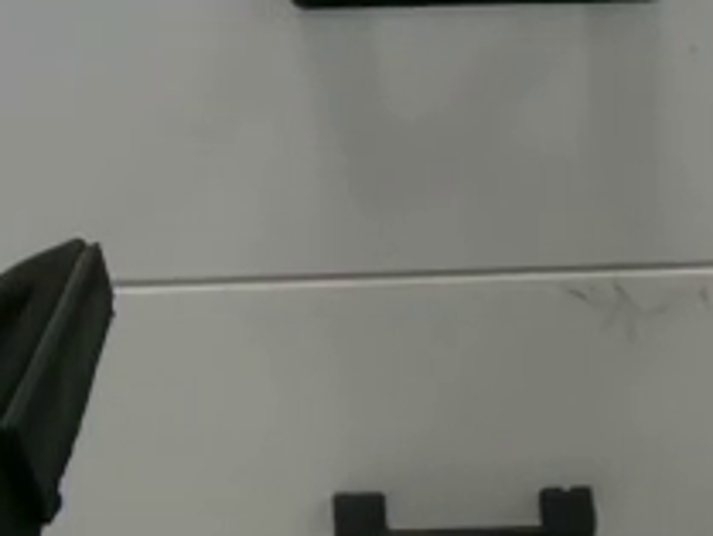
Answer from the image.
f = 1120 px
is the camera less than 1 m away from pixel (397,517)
yes
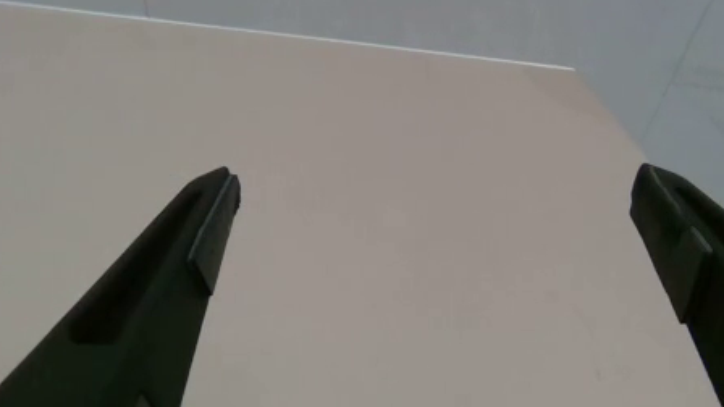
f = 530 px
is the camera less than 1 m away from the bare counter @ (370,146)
yes
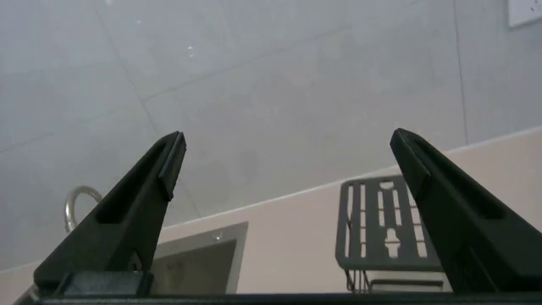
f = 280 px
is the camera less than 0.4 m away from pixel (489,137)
no
